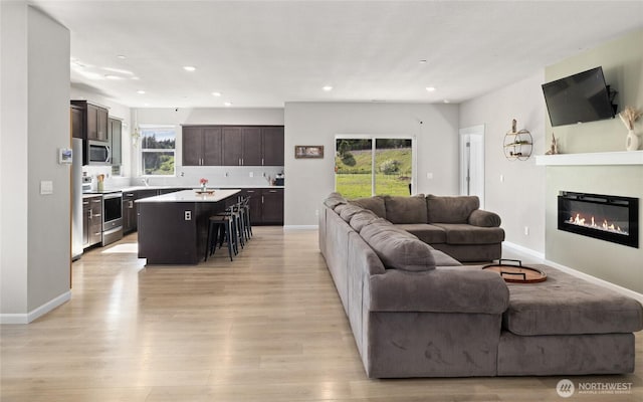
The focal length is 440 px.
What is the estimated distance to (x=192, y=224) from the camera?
6.00 metres

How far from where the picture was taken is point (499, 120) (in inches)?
313

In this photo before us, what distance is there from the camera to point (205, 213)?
6.55 metres

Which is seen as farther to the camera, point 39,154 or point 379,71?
point 379,71

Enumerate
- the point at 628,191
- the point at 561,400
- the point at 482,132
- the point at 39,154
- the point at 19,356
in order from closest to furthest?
the point at 561,400
the point at 19,356
the point at 39,154
the point at 628,191
the point at 482,132

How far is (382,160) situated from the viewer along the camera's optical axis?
9.88m

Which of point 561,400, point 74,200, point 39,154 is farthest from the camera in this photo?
point 74,200

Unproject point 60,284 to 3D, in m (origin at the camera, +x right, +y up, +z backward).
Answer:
(-2.53, -0.81, -4.31)

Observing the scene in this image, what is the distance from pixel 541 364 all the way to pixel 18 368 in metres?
3.30

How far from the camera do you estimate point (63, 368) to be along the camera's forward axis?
2873mm

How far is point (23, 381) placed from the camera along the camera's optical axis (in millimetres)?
2691

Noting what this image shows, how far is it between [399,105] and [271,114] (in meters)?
3.06

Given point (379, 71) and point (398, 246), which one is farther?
point (379, 71)

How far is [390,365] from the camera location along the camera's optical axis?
2.69 m

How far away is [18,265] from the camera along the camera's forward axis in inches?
149

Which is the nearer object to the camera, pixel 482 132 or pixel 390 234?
pixel 390 234

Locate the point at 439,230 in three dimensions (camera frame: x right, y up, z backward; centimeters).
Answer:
(163, -41, -614)

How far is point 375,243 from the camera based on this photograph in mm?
3119

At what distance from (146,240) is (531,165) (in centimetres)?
585

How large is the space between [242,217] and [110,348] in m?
4.68

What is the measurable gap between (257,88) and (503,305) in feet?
20.9

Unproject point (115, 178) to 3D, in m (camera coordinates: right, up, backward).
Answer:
(-4.54, 0.50, -9.77)

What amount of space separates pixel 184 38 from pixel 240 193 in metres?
5.34
